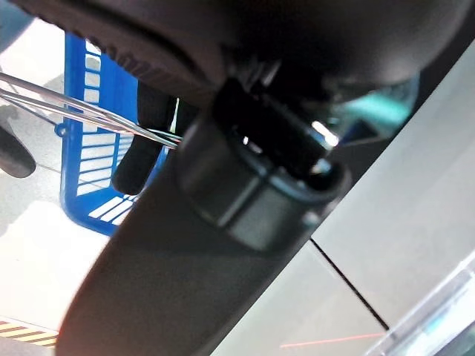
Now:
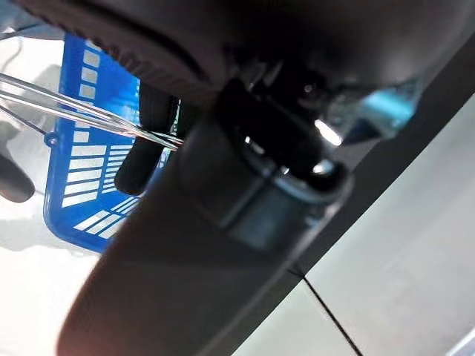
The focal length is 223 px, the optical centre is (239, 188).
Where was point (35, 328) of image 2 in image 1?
[52, 287]
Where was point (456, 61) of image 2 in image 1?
out of view
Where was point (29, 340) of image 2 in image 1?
[47, 299]
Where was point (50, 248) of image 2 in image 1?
[53, 207]
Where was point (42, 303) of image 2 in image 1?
[54, 263]
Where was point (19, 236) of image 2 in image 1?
[21, 197]
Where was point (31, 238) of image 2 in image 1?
[33, 198]
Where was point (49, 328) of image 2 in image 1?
[64, 286]
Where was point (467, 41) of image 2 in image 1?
out of view
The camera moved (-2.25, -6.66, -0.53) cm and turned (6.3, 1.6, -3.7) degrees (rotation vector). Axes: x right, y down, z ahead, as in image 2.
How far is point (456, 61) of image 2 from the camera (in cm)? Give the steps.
Same point in image 1: out of view, so can't triangulate
Depth ≈ 47.6 cm
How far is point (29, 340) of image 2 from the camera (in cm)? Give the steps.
Same point in image 1: (47, 299)
Lens distortion: too large to triangulate
Depth ≈ 63.3 cm
